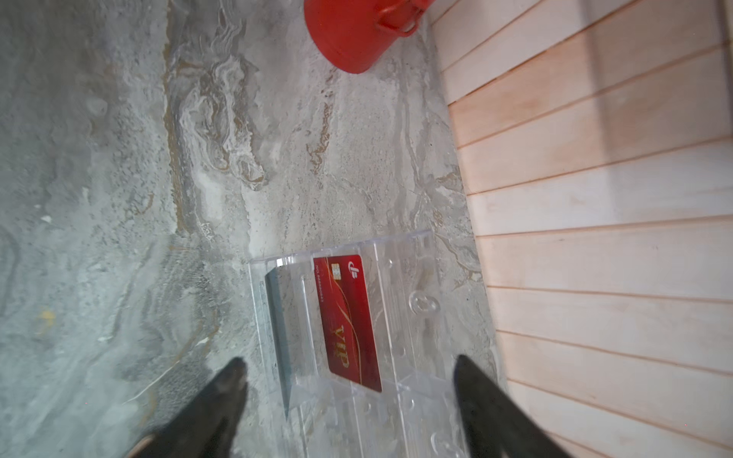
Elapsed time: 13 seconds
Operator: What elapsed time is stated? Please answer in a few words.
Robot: 13 seconds
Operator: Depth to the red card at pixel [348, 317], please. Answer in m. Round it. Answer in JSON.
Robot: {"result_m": 0.18}
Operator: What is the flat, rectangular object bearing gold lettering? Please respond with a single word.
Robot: Card
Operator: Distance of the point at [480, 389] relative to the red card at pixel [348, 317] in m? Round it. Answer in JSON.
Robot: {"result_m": 0.11}
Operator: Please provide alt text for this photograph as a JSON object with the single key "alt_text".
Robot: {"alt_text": "A red VIP card in a clear plastic holder on a grey marbled surface, beside pale wooden slats and a red container."}
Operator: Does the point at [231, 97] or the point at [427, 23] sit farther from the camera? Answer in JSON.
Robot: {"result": "point at [427, 23]"}
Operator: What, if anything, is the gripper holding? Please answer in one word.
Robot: Nothing
